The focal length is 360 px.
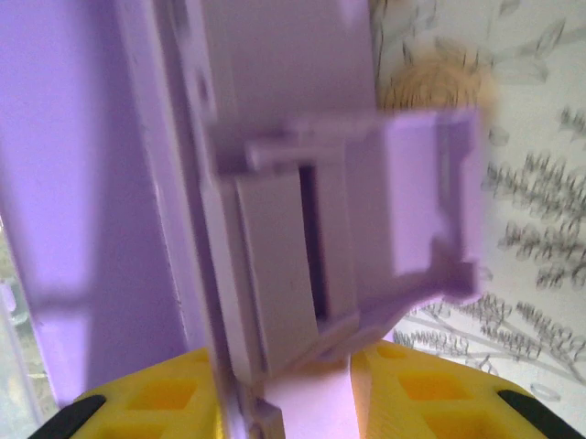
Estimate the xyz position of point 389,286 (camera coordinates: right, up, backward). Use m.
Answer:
(0.024, -0.017, -0.090)

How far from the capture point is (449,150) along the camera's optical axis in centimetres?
9.4

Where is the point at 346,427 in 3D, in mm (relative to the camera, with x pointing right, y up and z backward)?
(13, -52, -88)

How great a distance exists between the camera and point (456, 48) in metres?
0.091

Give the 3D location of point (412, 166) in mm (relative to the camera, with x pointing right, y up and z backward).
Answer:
(29, 13, -90)

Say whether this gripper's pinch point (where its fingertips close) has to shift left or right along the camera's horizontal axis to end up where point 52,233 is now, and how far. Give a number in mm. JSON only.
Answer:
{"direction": "left", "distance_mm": 108}

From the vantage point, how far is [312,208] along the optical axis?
6.8 centimetres

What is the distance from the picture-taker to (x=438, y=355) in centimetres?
11.4

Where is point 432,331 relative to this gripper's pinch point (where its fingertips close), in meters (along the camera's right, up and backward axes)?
(0.043, 0.000, -0.021)

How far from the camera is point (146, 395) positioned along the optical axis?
68 millimetres

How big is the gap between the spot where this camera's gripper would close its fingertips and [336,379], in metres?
0.013

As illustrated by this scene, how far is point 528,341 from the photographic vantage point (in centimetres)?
9.6

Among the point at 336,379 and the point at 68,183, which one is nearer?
the point at 336,379

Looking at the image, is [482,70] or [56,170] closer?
[482,70]

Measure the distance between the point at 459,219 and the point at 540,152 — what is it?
25mm

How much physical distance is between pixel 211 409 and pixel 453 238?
0.253 ft

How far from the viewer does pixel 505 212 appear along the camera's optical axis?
9.2cm

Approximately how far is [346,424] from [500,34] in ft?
0.334

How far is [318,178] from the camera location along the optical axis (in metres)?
0.066

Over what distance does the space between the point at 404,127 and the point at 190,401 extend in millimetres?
74

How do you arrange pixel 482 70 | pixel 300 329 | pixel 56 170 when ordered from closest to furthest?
pixel 300 329 → pixel 482 70 → pixel 56 170

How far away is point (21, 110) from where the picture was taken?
5.73 inches

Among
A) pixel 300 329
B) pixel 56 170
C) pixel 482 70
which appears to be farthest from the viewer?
pixel 56 170

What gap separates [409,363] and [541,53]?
75 millimetres

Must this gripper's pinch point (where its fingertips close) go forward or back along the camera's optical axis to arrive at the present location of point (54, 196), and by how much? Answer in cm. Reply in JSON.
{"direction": "forward", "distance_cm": 6.0}

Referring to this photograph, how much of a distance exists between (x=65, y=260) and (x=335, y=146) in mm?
145
